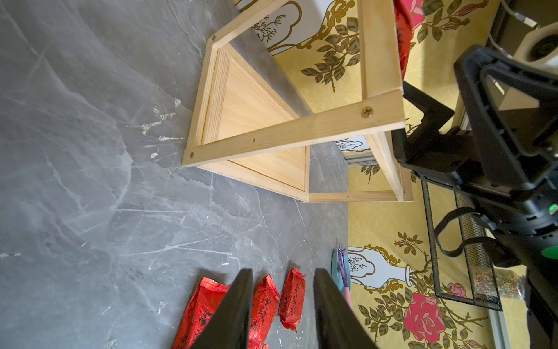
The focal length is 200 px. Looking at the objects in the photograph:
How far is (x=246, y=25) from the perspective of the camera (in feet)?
0.80

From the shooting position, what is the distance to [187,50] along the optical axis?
256 mm

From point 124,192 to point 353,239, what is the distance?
0.83 metres

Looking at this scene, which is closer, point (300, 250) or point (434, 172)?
point (434, 172)

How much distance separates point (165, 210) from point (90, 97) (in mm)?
119

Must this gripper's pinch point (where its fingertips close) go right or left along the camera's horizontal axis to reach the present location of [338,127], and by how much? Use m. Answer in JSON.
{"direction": "right", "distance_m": 0.039}

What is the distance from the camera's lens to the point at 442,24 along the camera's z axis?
1.211 ft

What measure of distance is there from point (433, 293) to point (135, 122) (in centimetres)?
90.2

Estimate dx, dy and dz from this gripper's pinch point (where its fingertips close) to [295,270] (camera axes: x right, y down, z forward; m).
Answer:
(0.031, 0.144, 0.306)

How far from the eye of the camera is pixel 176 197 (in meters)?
0.23

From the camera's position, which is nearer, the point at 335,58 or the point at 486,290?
the point at 335,58

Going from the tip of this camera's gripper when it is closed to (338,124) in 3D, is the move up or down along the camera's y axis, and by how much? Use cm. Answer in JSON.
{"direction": "up", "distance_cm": 7.8}

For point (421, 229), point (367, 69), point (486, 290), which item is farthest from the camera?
point (421, 229)

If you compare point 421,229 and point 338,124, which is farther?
point 421,229

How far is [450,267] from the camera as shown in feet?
2.09

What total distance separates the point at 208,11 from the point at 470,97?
337 mm

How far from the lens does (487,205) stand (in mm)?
165

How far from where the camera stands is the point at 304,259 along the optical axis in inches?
18.39

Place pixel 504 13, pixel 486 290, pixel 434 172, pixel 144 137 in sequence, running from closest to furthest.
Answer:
pixel 434 172 < pixel 144 137 < pixel 504 13 < pixel 486 290

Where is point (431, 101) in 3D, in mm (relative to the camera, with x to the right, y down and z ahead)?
(154, -65, 198)

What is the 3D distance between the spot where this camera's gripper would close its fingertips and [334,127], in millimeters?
93

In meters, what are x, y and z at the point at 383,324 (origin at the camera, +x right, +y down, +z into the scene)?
(0.363, 0.514, 0.687)

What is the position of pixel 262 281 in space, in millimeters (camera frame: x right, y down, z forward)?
(-30, 177, 328)

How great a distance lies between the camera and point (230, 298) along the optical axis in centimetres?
7.3

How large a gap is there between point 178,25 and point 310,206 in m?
0.43

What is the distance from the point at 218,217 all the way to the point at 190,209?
0.150 ft

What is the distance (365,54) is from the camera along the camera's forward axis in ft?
0.43
